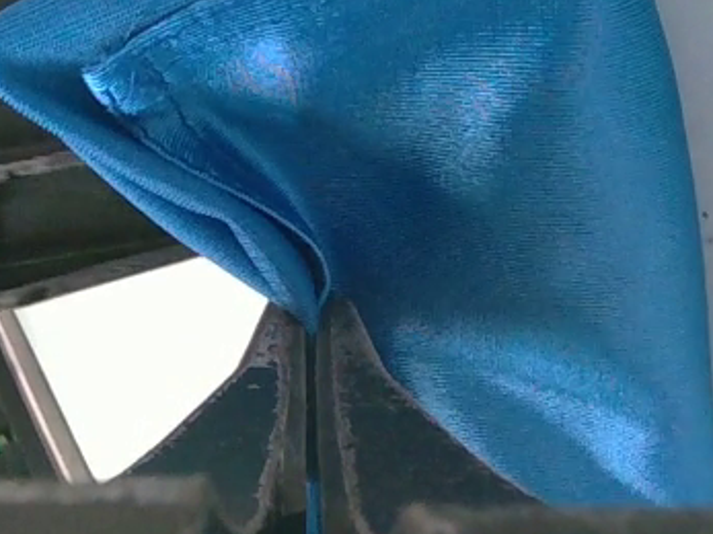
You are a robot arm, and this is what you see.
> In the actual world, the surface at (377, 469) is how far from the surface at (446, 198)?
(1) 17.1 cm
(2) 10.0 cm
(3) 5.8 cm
(3)
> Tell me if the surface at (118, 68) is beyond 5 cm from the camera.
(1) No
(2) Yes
(2)
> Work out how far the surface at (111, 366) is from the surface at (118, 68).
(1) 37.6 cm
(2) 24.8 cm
(2)
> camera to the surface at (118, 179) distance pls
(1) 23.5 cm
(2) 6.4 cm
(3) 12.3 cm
(3)
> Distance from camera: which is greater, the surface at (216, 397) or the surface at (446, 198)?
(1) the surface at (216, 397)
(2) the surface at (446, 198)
(2)
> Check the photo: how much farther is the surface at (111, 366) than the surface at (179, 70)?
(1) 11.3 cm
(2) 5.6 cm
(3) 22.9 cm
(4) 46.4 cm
(3)
